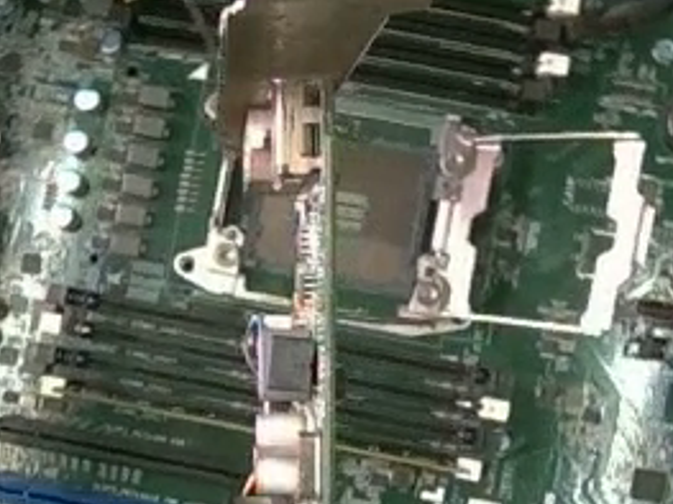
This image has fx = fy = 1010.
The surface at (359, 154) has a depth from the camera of 352 millimetres.
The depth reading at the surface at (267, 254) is 346 millimetres.
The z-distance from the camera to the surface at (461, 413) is 342 millimetres.
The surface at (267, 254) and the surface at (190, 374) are 49 millimetres apart.
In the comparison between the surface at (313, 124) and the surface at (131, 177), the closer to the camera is the surface at (313, 124).
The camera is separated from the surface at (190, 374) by 339 millimetres.
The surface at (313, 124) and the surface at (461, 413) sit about 207 millimetres from each other.
